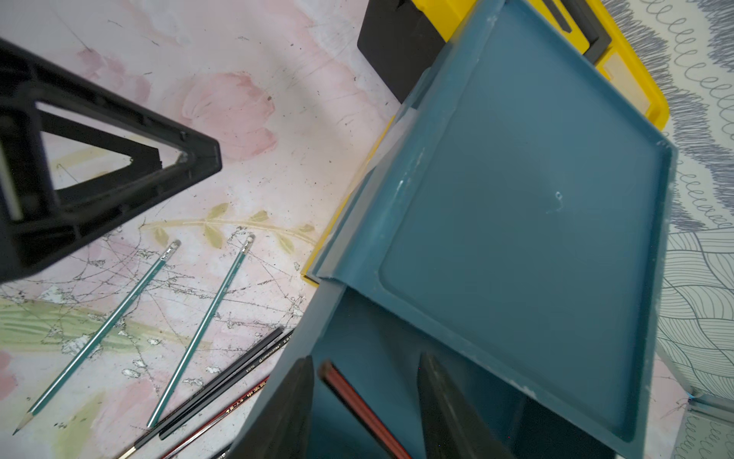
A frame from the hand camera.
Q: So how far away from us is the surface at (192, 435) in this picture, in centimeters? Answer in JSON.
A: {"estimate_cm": 26}
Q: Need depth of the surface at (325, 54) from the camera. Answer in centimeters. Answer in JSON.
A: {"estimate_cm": 37}
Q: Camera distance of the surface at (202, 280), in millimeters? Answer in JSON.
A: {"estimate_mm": 282}
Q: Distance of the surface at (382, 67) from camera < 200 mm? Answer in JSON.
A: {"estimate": false}
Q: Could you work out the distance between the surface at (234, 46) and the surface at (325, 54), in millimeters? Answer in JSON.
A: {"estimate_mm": 122}
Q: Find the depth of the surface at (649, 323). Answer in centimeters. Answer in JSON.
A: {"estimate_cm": 15}
